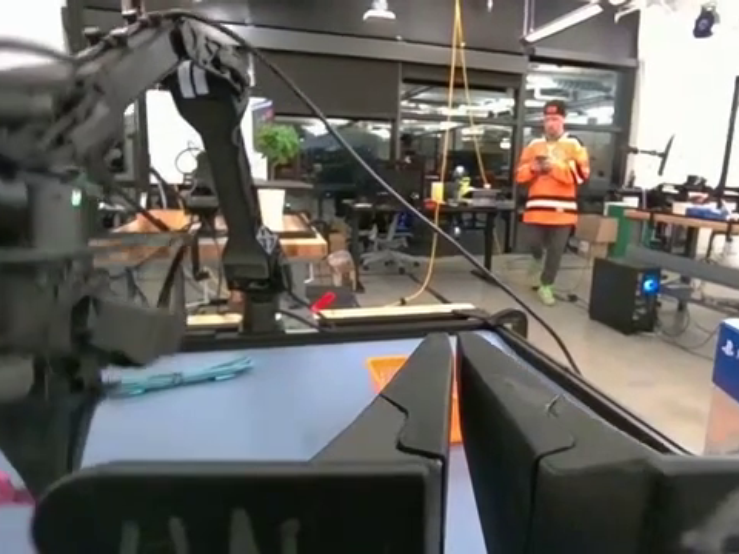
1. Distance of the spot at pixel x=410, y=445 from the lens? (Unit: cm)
6.2 cm
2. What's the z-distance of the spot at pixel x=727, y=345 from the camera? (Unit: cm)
26.3 cm
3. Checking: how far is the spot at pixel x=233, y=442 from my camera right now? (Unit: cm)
49.4 cm
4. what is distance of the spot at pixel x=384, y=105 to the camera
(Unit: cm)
432.3 cm
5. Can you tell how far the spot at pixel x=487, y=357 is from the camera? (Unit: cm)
8.8 cm
